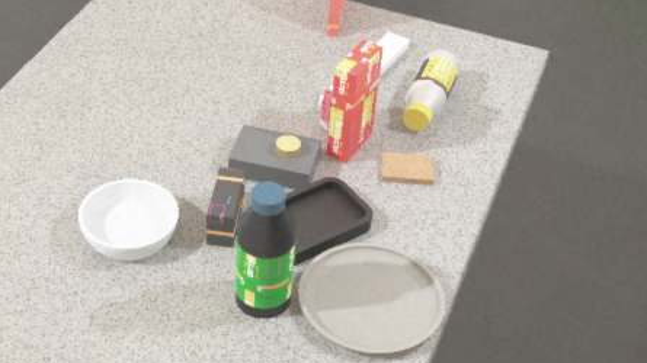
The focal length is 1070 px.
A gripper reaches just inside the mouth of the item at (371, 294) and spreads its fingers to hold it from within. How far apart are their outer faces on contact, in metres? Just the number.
0.128
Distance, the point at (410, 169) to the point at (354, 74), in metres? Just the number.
0.133
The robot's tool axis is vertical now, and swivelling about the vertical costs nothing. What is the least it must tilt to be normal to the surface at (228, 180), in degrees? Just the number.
0
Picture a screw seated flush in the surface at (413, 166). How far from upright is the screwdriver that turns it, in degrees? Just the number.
0
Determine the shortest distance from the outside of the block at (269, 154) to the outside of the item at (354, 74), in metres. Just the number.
0.007
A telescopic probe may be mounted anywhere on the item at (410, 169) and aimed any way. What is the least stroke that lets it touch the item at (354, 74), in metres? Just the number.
0.027
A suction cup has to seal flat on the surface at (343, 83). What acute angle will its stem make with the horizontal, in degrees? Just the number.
0
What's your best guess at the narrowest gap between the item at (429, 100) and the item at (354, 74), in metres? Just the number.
0.033
